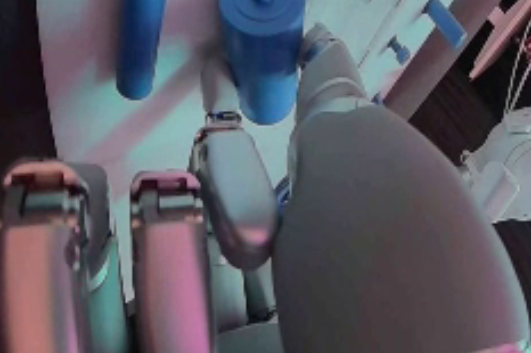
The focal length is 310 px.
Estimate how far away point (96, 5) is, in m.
0.081
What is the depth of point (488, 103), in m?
1.915
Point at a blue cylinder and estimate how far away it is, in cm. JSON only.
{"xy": [263, 3], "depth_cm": 10.4}
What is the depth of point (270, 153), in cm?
25.3
